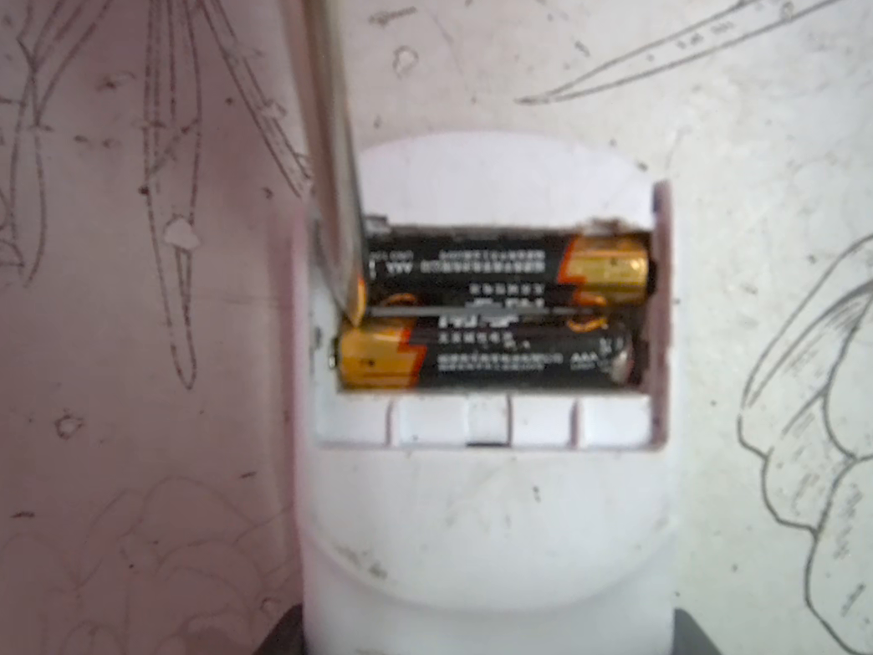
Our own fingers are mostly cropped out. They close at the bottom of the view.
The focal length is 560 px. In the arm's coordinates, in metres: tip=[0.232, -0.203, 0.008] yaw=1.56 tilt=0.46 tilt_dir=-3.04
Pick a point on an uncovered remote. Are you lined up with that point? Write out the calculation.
Uncovered remote: pixel (489, 510)
Going straight down, the gripper lands at: (481, 648)
Gap right in the image ≈ 0.002 m
Gap up in the image ≈ 0.027 m
Image right, in the arm's axes = (cos(yaw), sin(yaw)) = (cos(1.56), sin(1.56)) = (0.011, 1.000)
Image up, in the arm's axes = (-sin(yaw), cos(yaw)) = (-1.000, 0.011)
Move = gap right · image right + gap up · image up = 0.002 · (0.011, 1.000) + 0.027 · (-1.000, 0.011) = (-0.027, 0.002) m
Goal = tip + move = (0.232, -0.203) + (-0.027, 0.002) = (0.205, -0.201) m
Length of the move = √((-0.027)² + 0.002²) = 0.027 m
Lined up (within 0.02 m)? 0.027 ≥ 0.02, so no
